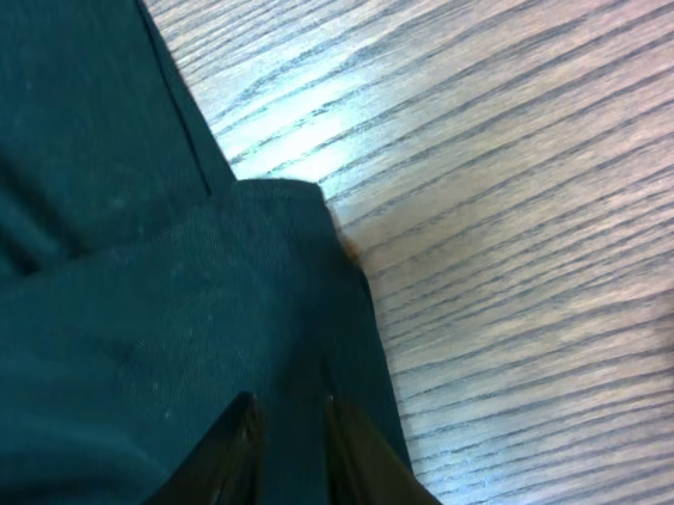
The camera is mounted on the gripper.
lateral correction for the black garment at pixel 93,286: left
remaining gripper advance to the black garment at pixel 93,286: 0.09 meters
